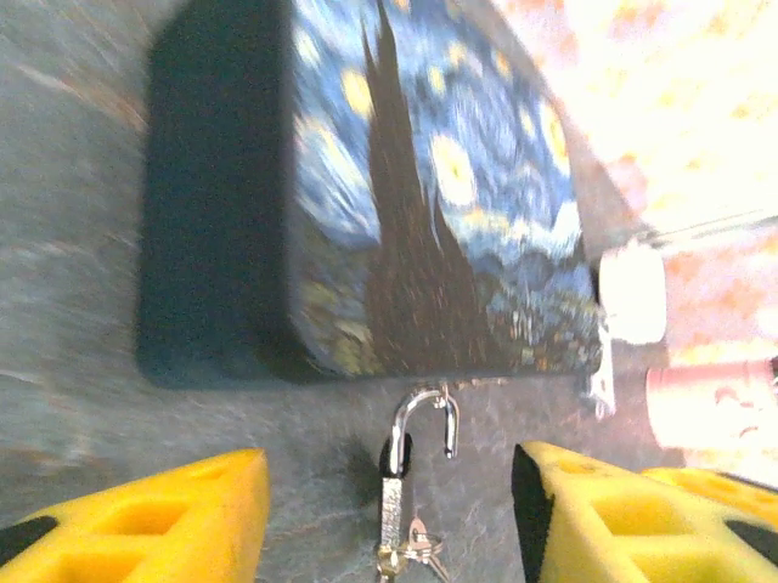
Query: How far forward of the tool tip is the padlock at (395, 487), along the tool axis? Measure in centimetres.
Result: 5.0 cm
Query: Tell me the horizontal and vertical moves to align the end effector with the padlock at (395, 487). Measure in centimetres.
Result: 0.2 cm right; 6.0 cm down
